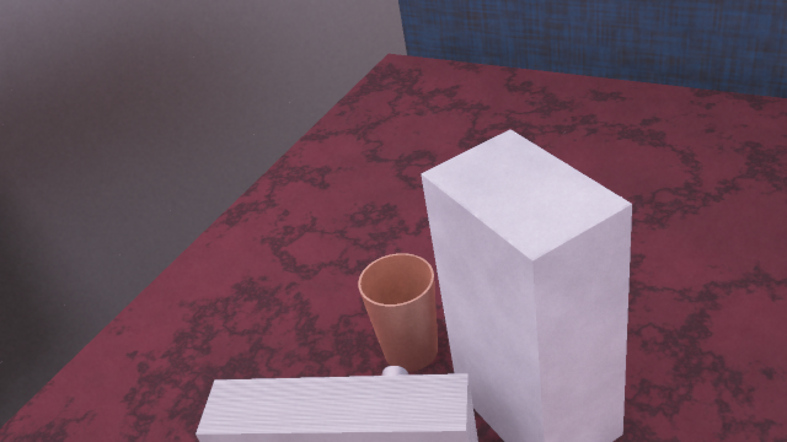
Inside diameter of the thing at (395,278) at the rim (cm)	4.4 cm
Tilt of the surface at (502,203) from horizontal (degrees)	0 degrees
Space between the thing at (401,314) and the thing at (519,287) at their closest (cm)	2.4 cm
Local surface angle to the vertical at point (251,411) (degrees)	90 degrees
